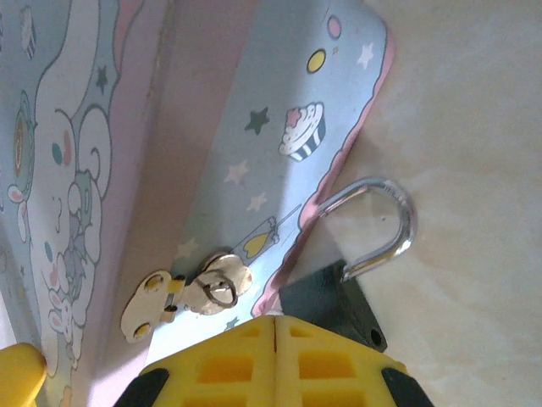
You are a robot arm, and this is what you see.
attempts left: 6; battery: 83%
1. What distance separates the padlock at (339, 303) from the camera? Answer in a sentence.
The camera is separated from the padlock at (339, 303) by 4 in.
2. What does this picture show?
It shows yellow gripper fingers near an open dark padlock and a pastel cartoon-decorated case with a gold-coloured latch.
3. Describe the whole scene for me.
A pale blue and pink case with cartoon characters, stars and a cupcake on it sits on a light, smooth surface, with a gold-coloured metal latch on its side. An open padlock with a dark body and a shiny silver shackle is next to it. Yellow gripper fingers reach in from the bottom edge.
4. Estimate the camera's range to the point at (29, 369). Answer in a sentence.
The distance from the camera to the point at (29, 369) is 4 in.
5. Distance from the padlock at (339, 303) to the point at (442, 194)? Answer in a sentence.
Taking depth into account, the point at (442, 194) and the padlock at (339, 303) are 2 in apart.
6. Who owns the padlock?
I can't tell who owns it from the photo.
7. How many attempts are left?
There are 6 attempts left.
